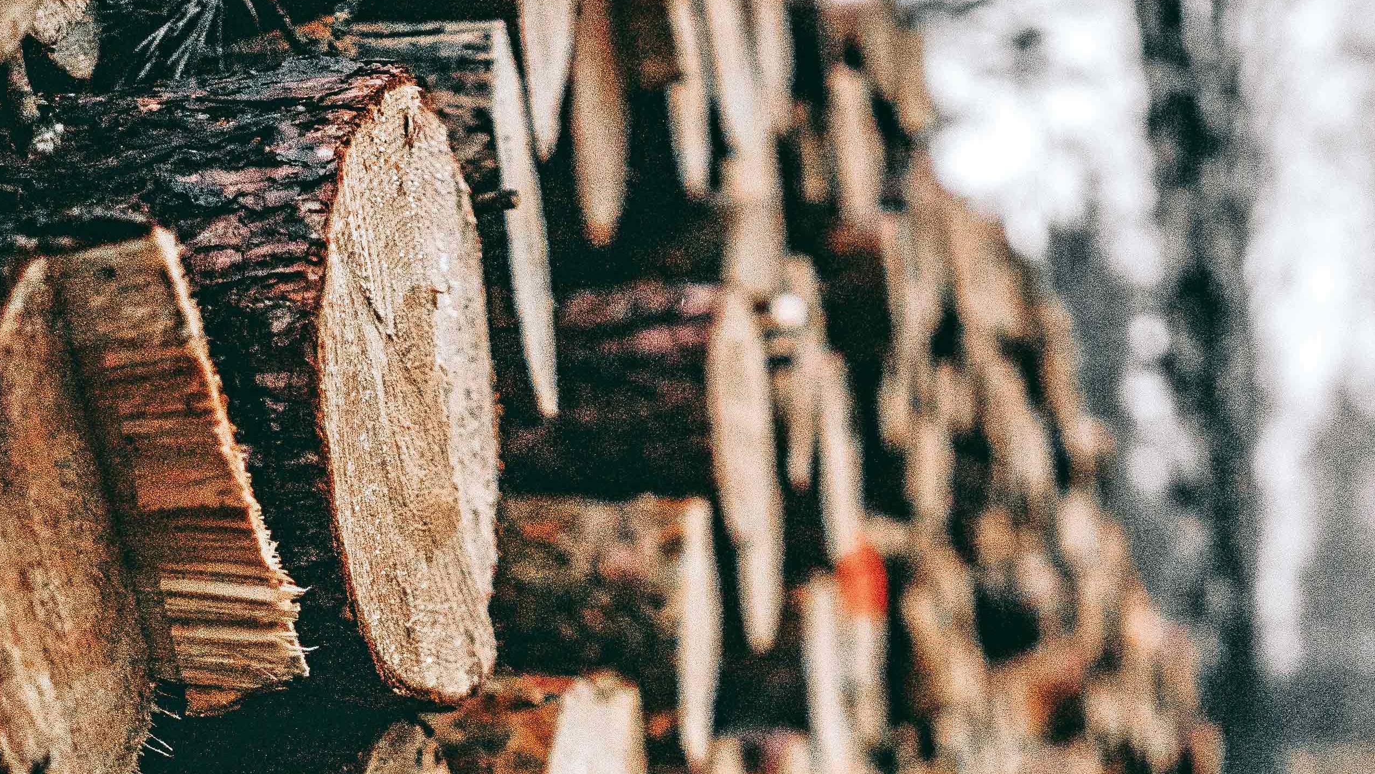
Q: Now determine: pixel 84,267 or the tree ring on log end at 411,406, which is farther from the camera? Reply in plain English.
A: The tree ring on log end at 411,406 is the farther one.
Q: Now determine: pixel 665,129 or pixel 135,571, which is farther from the camera? Reply in plain English.
A: Pixel 665,129 is the farther one.
Q: Give the depth of pixel 306,272 relative to the camera. I need it in mm. Reply in plain English.
A: Roughly 893 millimetres.
Q: How far is pixel 135,571 from the tree ring on log end at 411,406, in mm? Reply in plain English.
A: Estimated: 180 millimetres.
Q: For the log: distance between pixel 306,272 and pixel 665,129, in mm? Reply in plain English.
A: approx 637 millimetres
